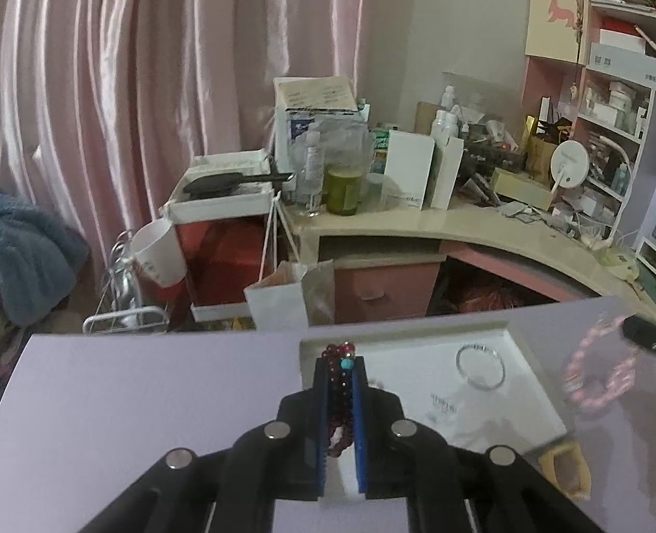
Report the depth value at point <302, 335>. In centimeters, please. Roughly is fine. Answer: 40
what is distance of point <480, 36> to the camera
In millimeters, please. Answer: 826
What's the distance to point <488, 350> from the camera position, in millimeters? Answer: 385
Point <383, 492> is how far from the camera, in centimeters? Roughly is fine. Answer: 6
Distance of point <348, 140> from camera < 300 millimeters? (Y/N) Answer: N
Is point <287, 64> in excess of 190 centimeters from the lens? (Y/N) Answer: N
